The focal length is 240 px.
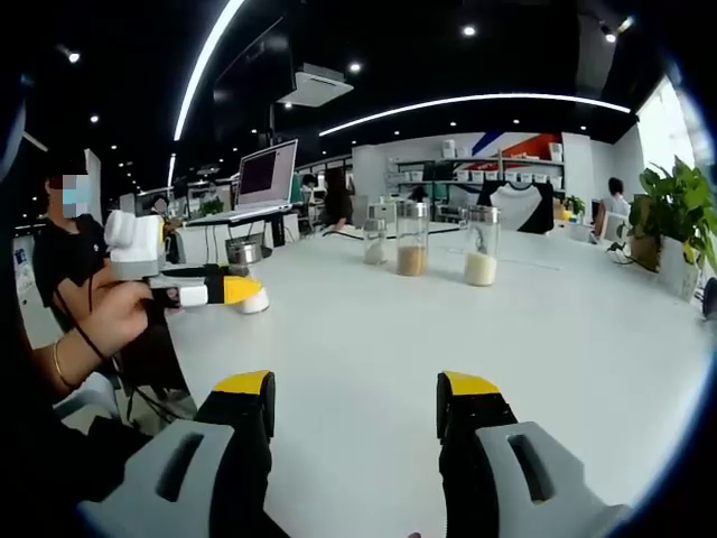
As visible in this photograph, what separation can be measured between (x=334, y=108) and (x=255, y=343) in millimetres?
4794

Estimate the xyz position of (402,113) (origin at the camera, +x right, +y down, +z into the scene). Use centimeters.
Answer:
(104.1, -340.9, 434.3)

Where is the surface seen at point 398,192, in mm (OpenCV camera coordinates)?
(1105, -1971, 5838)

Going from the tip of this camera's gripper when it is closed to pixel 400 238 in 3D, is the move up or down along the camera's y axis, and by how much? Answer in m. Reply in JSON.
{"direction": "up", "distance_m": 0.106}

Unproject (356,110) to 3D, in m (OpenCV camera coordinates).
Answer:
(0.027, -3.173, 3.994)

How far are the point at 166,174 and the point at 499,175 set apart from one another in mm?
7609

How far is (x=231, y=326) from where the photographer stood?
9.90 inches

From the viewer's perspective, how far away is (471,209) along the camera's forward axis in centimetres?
32.0

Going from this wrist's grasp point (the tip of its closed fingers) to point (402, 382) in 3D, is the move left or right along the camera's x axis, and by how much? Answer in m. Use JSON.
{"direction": "right", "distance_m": 0.025}

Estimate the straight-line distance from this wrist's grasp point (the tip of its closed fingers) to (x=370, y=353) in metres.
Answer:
0.080

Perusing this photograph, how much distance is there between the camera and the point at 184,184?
3236 millimetres

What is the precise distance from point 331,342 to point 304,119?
5114mm

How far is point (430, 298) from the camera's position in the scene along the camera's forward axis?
30.8 centimetres

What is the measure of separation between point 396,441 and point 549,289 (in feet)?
1.157

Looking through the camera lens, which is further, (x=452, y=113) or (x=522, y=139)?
(x=452, y=113)

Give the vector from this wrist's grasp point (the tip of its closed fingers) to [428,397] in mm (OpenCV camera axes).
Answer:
(41, 38, 19)

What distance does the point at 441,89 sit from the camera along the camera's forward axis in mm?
2959

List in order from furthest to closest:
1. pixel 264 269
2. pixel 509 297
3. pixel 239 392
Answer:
pixel 264 269 > pixel 509 297 > pixel 239 392

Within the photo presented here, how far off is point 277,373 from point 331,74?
3398 millimetres

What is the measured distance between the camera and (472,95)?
8.560 feet

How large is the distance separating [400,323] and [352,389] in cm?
10.9

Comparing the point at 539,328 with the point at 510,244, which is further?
the point at 510,244

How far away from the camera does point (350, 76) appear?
258.0cm

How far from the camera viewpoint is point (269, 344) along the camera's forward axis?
0.219 m

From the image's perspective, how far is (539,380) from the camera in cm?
13.4

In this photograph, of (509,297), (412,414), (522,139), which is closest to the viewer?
(412,414)
